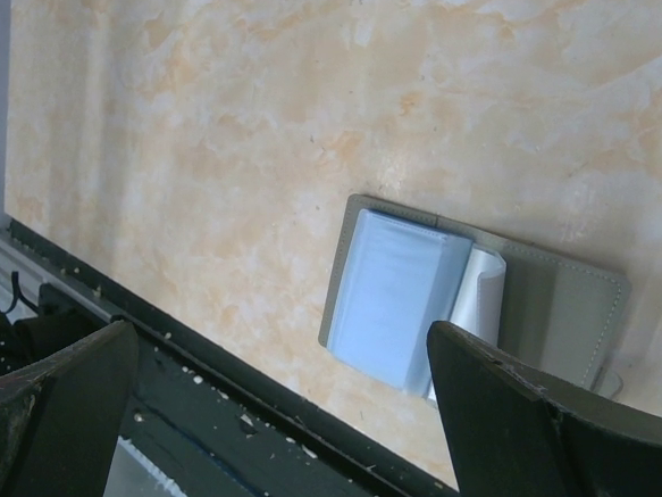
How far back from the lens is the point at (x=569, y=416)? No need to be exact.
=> 3 inches
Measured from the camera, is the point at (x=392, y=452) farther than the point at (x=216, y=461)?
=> no
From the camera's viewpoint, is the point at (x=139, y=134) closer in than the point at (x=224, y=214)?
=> no
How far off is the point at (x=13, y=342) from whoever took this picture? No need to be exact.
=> 17 inches
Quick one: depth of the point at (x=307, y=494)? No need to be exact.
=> 14 inches
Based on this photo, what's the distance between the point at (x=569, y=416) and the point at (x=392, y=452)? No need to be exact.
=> 10 inches
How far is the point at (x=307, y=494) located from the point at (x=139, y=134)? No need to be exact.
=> 13 inches
